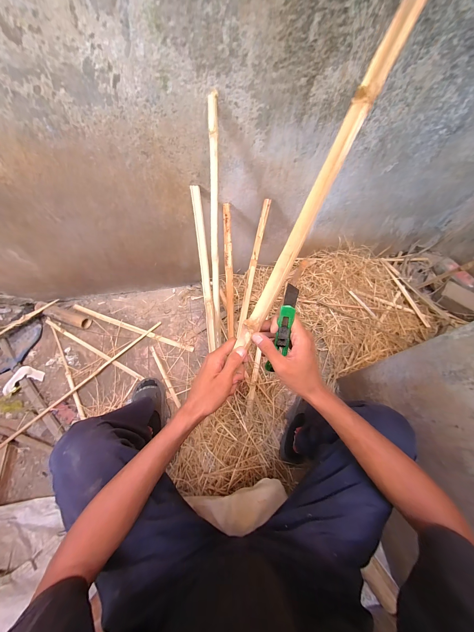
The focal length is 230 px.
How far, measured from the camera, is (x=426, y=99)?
0.607 meters

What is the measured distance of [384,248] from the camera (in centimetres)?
113.1

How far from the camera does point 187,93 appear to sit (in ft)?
1.693

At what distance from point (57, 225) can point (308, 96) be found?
2.676ft

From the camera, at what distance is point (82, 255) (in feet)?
2.872

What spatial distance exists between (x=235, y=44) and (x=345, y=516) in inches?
36.43

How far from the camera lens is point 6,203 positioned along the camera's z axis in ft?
2.150

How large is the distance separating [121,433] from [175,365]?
0.521 metres

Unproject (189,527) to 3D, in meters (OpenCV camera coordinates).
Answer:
(-0.101, 0.450, 0.490)

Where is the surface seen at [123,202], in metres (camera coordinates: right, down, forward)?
(-0.353, -0.355, 0.718)

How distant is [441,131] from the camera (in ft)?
2.267

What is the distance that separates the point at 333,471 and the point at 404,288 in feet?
3.245

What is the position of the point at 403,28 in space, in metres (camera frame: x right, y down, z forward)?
(0.193, -0.334, 0.267)

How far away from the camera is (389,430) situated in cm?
40.4

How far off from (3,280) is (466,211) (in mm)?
1976

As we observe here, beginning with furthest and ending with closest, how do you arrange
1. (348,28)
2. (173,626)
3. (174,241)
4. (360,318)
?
(360,318), (174,241), (348,28), (173,626)

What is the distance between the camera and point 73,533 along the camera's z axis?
0.327m

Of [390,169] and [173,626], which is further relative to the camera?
[390,169]

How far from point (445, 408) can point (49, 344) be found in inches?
54.21

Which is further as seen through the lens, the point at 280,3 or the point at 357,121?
the point at 280,3

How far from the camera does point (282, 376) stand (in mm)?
348

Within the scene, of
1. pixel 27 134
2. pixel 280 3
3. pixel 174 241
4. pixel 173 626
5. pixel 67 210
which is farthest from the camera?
pixel 174 241

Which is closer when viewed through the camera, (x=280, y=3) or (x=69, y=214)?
(x=280, y=3)
